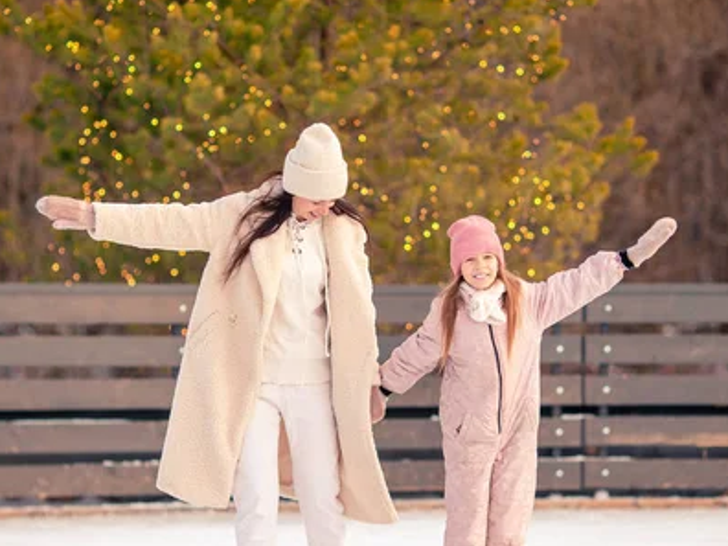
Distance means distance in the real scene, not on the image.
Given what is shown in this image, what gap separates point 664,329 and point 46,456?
1196 inches

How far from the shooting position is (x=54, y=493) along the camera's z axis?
2218 centimetres

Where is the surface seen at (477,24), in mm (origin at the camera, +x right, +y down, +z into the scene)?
(853, -1872, 30995)

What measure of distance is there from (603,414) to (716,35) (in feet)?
120

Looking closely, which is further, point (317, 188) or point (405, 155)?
point (405, 155)

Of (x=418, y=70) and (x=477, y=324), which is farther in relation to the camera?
(x=418, y=70)

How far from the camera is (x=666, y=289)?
23289 millimetres

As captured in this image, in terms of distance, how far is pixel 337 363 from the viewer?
13364 millimetres

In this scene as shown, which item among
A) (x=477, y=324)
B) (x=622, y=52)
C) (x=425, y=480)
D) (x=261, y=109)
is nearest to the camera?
(x=477, y=324)

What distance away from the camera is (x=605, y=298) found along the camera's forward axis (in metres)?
23.2

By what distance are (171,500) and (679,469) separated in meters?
2.87

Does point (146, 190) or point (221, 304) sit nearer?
point (221, 304)

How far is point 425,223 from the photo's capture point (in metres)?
29.9

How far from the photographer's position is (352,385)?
13.4m

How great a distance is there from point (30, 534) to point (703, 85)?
138 ft

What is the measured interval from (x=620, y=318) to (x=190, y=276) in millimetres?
6725

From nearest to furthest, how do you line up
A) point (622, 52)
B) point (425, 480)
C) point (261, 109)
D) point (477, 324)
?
point (477, 324) < point (425, 480) < point (261, 109) < point (622, 52)

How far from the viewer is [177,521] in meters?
21.7

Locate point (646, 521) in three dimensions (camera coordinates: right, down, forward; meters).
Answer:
(1.49, 1.31, 21.68)

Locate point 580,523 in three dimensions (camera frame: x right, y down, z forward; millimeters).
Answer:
(1130, 1307, 21471)

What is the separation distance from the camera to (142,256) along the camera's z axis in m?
30.2

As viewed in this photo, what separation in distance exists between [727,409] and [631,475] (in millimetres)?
1203

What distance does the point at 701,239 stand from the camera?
61138 mm
